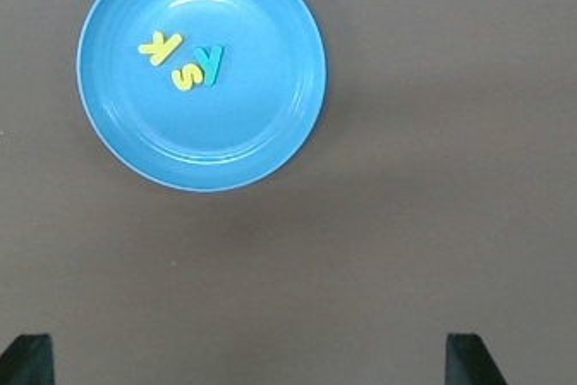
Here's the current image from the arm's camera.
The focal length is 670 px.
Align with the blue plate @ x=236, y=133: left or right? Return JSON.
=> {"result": "left"}
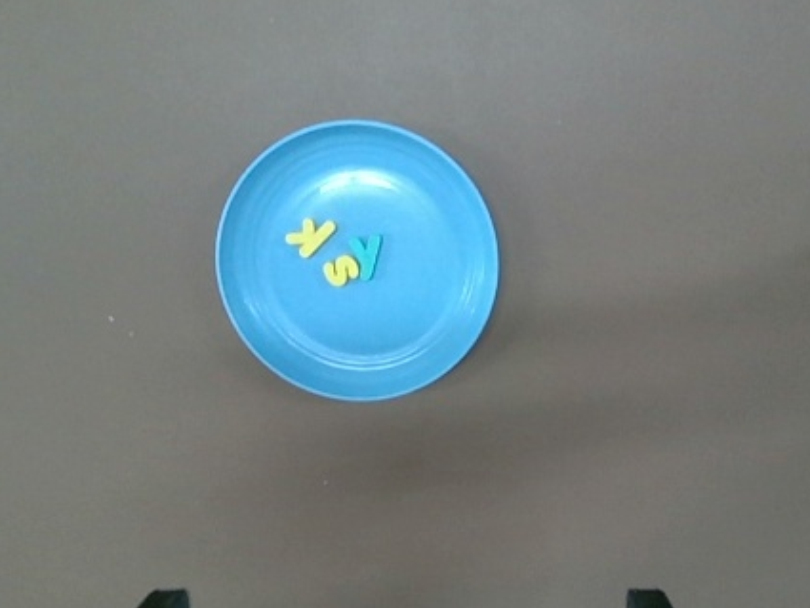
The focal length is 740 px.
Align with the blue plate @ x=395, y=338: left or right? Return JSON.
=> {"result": "left"}
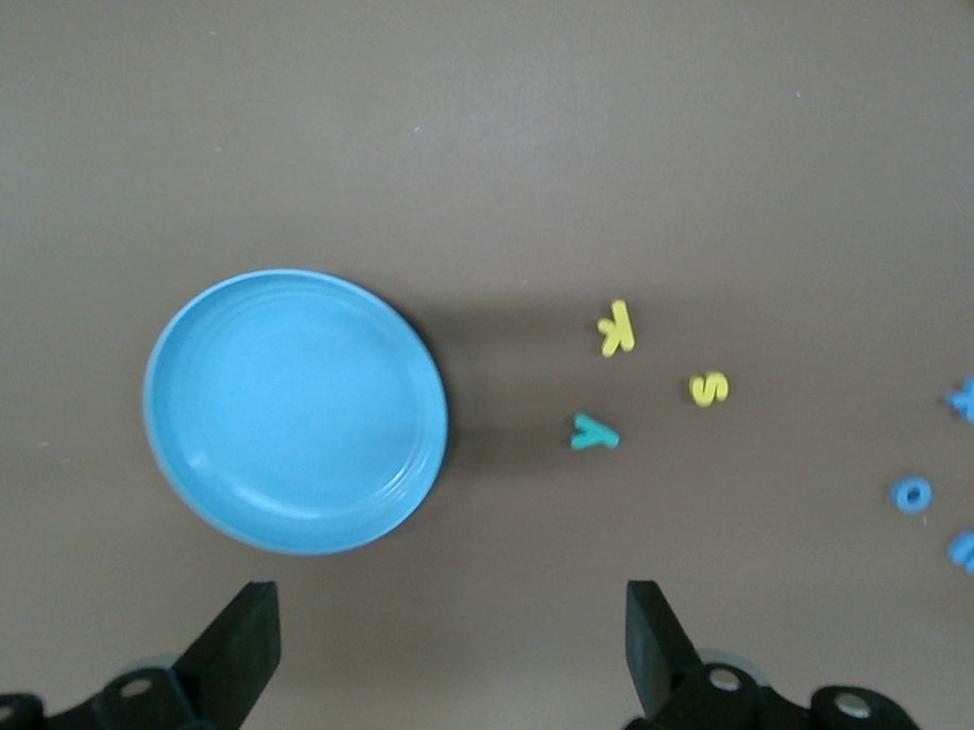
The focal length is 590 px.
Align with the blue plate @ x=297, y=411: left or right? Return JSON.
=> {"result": "left"}
